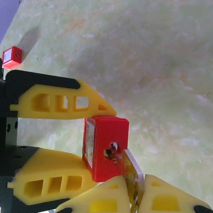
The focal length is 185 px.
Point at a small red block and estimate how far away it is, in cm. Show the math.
Pixel: (12, 55)
Endpoints: (2, 57), (22, 57)
Size in pixels = 22 - 2 = 20 px
Real size: about 4.8 cm
Depth = focal length * real size / size in pixels = 185 * 4.8 / 20 = 44.4 cm
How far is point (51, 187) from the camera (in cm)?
11.6
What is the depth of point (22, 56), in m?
0.430
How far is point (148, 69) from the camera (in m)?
0.265
